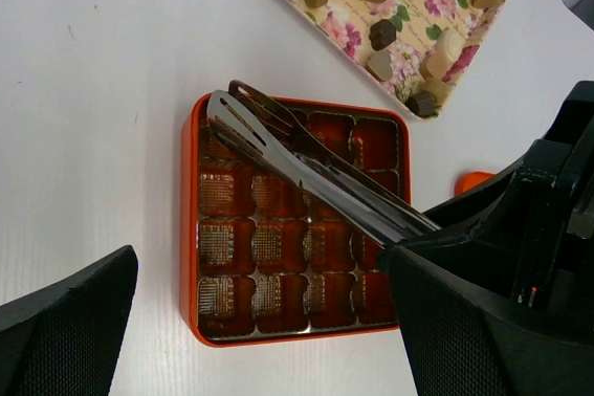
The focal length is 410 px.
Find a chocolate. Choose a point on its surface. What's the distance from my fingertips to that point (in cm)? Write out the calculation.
Where the fingertips would meet: at (261, 260), depth ≈ 14.9 cm
Chocolate: at (382, 31), depth ≈ 38.6 cm
Ahead = object depth - fingertip depth = 38.6 - 14.9 = 23.7 cm
Right of the fingertips ≈ 10.9 cm
Down from the fingertips ≈ -18.6 cm
Straight-line distance = sqrt(ahead^2 + right^2 + down^2) = sqrt(23.7^2 + 10.9^2 + (-18.6)^2) = 32.0 cm
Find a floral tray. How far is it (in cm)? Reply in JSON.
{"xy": [420, 14], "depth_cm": 42.2}
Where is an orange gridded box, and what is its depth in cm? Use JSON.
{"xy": [276, 269], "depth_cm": 33.8}
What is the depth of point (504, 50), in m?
0.465
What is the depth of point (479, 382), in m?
0.088
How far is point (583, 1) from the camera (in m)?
0.113
